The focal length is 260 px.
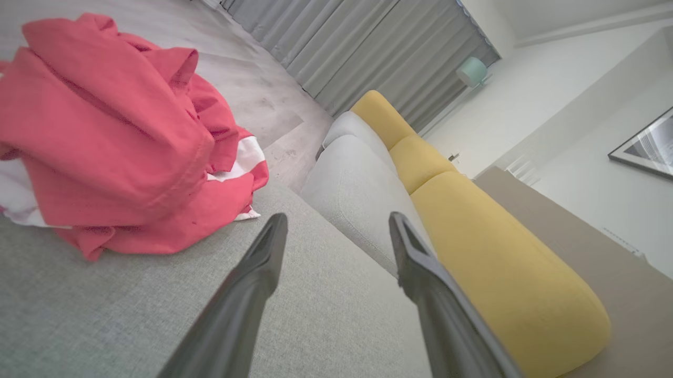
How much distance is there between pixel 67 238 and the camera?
149 mm

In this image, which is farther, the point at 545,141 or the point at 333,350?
the point at 545,141

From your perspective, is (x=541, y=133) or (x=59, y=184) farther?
(x=541, y=133)

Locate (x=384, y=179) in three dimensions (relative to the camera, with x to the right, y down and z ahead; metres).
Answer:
(0.208, -0.091, 1.134)

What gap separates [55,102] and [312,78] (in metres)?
3.630

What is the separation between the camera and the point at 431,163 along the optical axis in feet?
5.919

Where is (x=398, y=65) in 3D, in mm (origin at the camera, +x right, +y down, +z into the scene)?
(792, -1738, 3281)

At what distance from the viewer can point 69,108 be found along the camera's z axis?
0.133m

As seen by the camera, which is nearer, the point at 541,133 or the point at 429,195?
the point at 429,195

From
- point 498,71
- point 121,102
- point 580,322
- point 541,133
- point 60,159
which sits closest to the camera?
point 60,159

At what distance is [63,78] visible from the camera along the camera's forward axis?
0.469 feet

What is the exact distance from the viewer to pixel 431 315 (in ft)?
0.216

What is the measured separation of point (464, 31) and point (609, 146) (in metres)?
2.371

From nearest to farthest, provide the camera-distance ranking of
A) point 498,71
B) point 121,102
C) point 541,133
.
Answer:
point 121,102 → point 541,133 → point 498,71

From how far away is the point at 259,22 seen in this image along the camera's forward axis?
316.6 centimetres

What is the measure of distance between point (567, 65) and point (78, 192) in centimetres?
287.5

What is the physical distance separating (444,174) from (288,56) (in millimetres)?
2749

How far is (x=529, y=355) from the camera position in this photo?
0.712 m

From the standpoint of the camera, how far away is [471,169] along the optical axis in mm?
1971

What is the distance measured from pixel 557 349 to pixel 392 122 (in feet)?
7.756

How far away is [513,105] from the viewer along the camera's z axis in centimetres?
215.0

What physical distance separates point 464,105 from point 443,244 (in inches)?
97.95

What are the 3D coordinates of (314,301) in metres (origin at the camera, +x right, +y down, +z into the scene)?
(-0.023, 0.107, 0.272)
